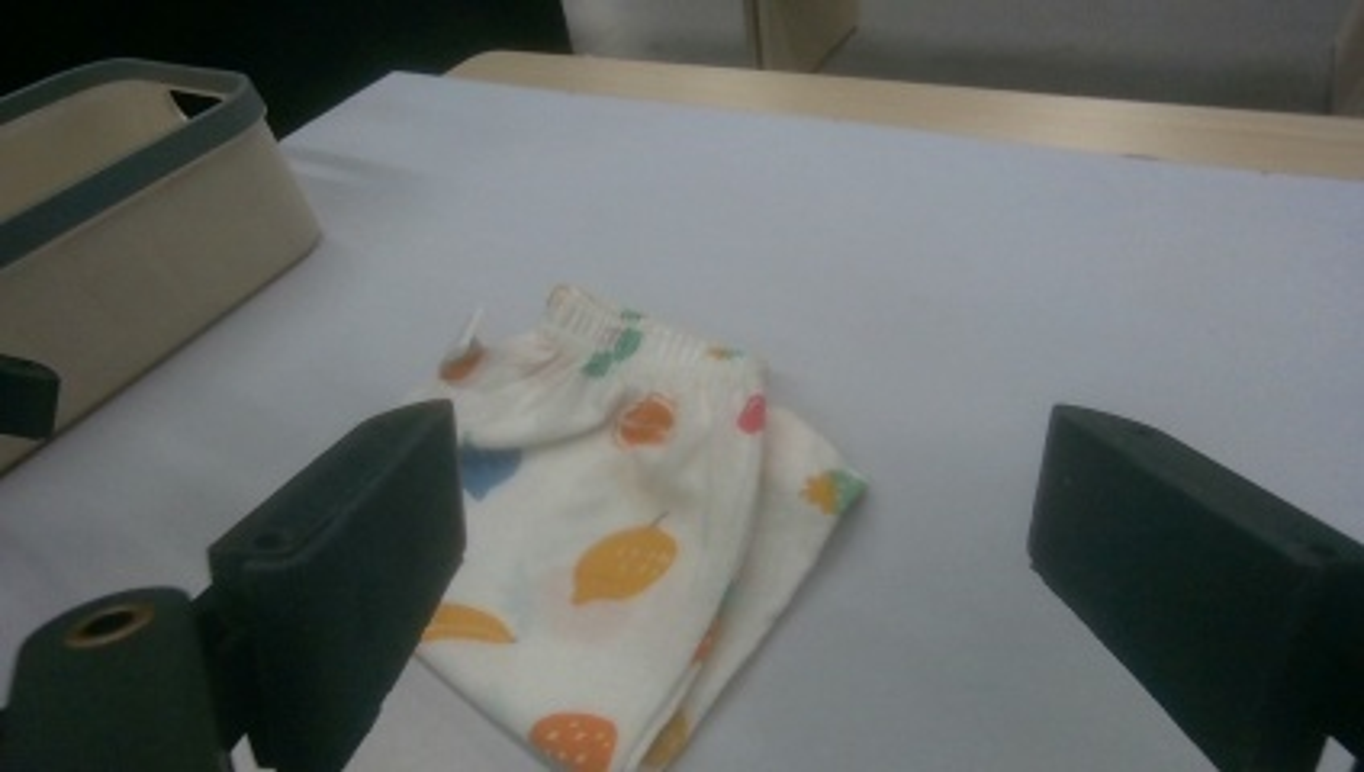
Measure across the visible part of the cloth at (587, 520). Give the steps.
Physical span: about 13.7 cm
Edge pixels: (463, 692), (715, 346)
Apparent span = sqrt((715 - 463)^2 + (692 - 346)^2) = 428 px
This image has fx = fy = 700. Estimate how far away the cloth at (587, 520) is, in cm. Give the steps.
Depth = focal length * physical span / apparent span = 700 * 13.7 / 428 = 22.4 cm
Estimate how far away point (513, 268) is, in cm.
35.5
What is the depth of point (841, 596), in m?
0.206
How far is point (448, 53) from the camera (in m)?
1.204
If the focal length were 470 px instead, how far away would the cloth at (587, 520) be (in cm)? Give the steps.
Depth = focal length * physical span / apparent span = 470 * 13.7 / 428 = 15.0 cm
